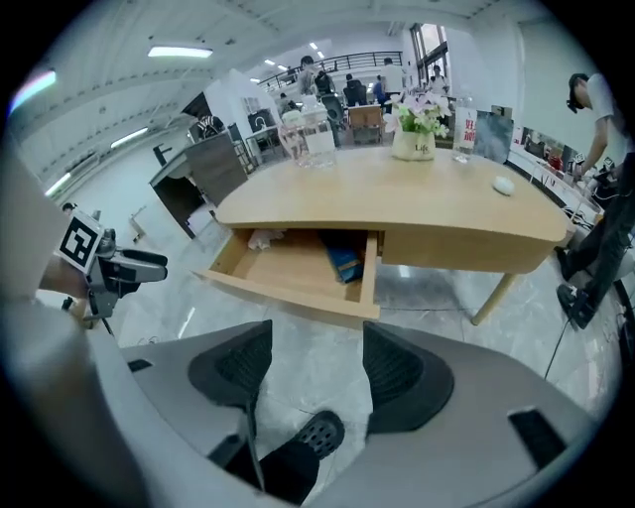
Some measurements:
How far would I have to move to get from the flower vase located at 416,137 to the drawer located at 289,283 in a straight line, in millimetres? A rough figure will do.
around 474 millimeters

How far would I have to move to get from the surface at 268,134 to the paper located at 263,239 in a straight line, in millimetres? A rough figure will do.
around 3935 millimeters

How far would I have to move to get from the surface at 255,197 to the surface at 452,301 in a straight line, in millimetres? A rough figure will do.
around 786 millimeters

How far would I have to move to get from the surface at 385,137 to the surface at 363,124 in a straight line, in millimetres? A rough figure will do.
around 718 millimeters

